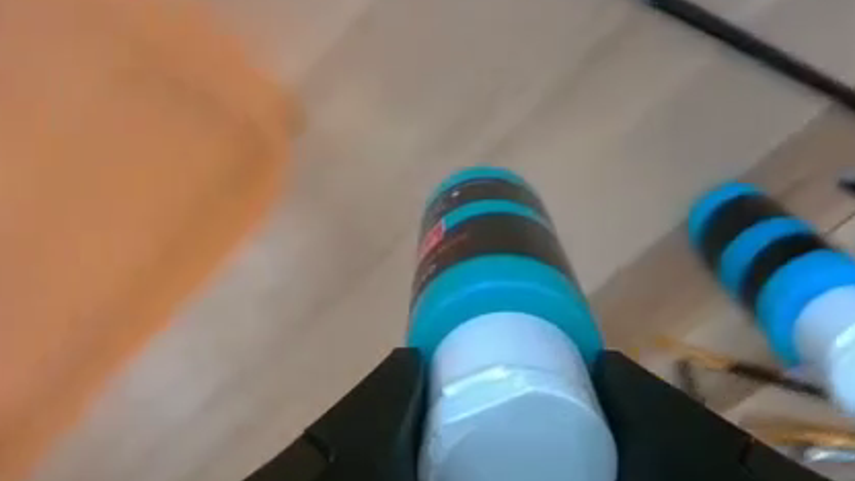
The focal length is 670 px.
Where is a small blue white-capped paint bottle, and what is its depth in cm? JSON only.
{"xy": [814, 294], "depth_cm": 18.0}
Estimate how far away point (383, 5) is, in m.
0.21
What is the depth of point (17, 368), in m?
0.28
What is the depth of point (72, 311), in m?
0.26
